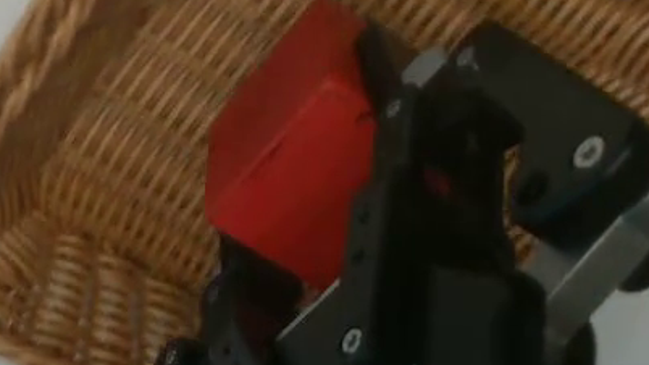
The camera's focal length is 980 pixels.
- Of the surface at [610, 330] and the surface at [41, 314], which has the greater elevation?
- The surface at [41, 314] is higher.
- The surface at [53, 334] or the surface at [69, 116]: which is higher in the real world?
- It's the surface at [53, 334].
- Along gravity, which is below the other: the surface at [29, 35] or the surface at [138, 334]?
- The surface at [138, 334] is lower.
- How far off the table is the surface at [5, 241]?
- Its height is 34 millimeters.
